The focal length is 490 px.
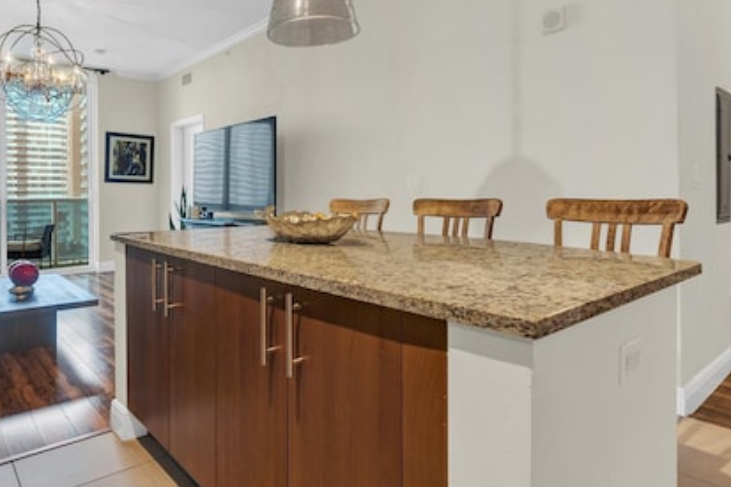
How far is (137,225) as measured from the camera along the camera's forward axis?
21.5ft

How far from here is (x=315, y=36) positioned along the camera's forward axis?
194 centimetres

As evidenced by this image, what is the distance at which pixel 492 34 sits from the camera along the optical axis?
2.89m

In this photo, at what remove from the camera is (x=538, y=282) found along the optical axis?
107 cm

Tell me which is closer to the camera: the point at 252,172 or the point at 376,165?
the point at 376,165

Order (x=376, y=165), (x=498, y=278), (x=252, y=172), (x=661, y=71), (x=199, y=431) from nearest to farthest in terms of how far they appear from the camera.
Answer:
(x=498, y=278)
(x=199, y=431)
(x=661, y=71)
(x=376, y=165)
(x=252, y=172)

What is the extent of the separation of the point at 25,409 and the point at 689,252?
3331 millimetres

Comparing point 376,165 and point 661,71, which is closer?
point 661,71

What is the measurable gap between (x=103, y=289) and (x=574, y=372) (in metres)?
5.27

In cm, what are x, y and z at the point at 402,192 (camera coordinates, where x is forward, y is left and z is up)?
(345, -23, 37)

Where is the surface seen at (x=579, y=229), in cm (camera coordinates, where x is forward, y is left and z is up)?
(270, -106, 9)

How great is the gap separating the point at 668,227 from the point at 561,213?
0.33 metres

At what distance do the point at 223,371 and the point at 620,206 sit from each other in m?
1.37

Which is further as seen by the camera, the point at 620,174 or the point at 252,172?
the point at 252,172

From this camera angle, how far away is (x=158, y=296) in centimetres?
181

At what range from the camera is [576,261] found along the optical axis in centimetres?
140

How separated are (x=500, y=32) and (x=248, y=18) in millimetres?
2553

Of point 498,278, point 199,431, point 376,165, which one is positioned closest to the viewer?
point 498,278

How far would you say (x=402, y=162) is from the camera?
344 cm

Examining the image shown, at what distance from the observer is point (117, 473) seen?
189cm

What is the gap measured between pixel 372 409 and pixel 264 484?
516 millimetres

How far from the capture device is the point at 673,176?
7.94ft

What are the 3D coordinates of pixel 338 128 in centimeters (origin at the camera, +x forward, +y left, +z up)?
(389, 23, 94)
